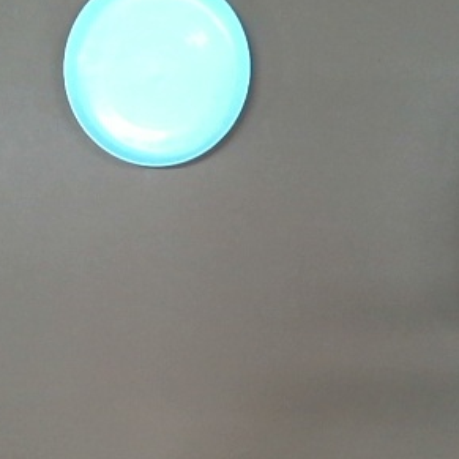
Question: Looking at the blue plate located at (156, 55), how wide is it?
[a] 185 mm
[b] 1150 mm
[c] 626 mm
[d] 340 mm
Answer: a

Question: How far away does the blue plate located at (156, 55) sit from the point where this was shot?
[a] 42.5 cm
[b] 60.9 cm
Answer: b

